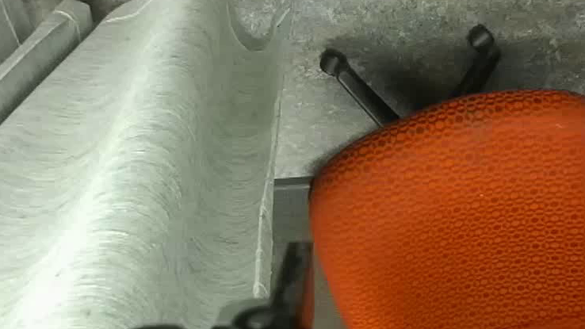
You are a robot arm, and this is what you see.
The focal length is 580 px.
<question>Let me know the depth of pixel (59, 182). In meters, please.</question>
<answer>The depth is 0.70 m.</answer>
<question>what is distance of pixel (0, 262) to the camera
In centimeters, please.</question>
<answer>58 cm.</answer>
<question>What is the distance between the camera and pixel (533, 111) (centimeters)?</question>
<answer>Maybe 84 cm.</answer>
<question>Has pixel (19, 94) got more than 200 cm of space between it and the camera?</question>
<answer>no</answer>
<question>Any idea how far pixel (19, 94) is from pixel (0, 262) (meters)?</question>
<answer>It comes to 0.39 m.</answer>
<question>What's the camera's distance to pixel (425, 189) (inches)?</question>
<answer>Somewhere near 35 in.</answer>
